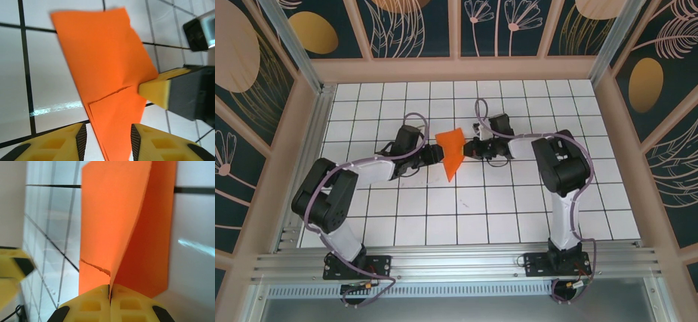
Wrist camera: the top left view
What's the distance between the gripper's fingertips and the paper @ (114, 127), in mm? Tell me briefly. Straight-line range from the fingertips to the paper @ (114, 127): 73 millimeters.
